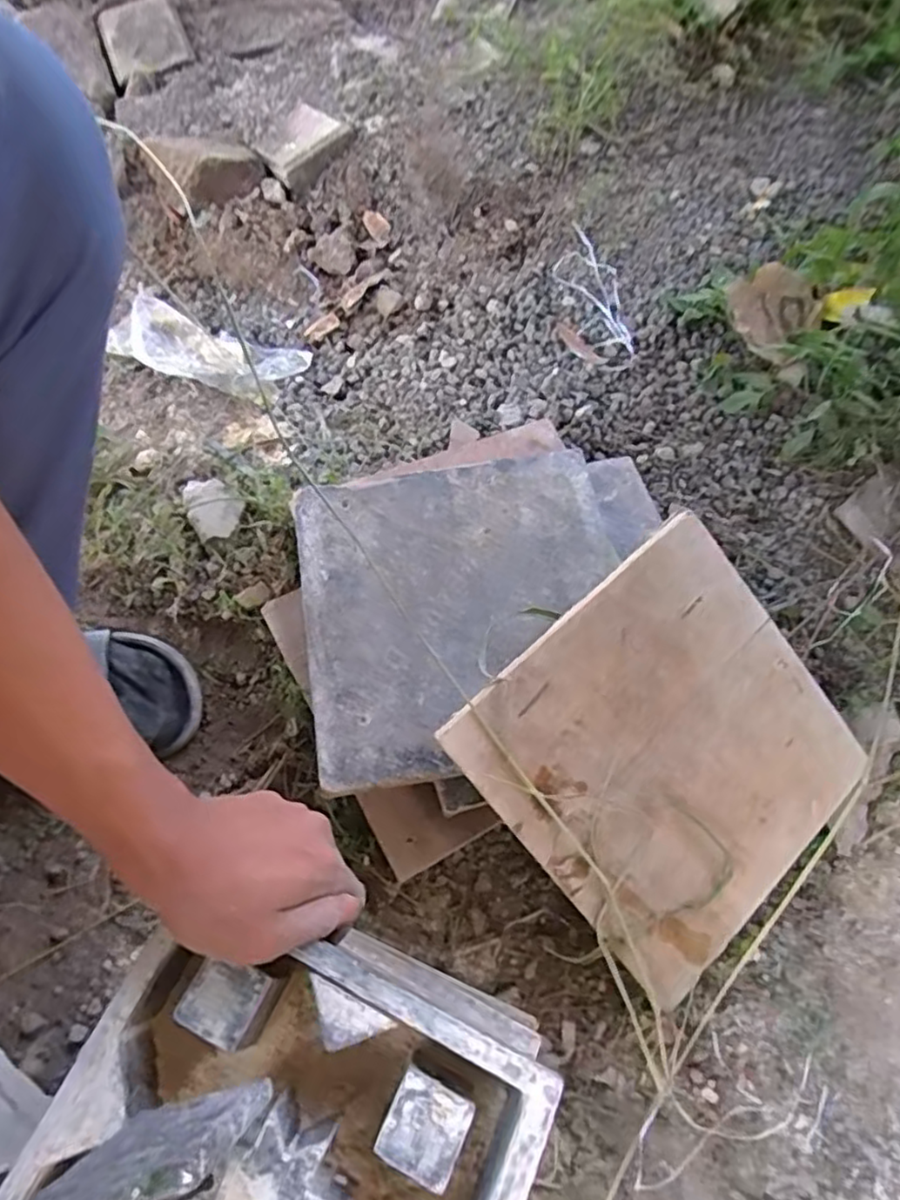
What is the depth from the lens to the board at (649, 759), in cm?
45.1
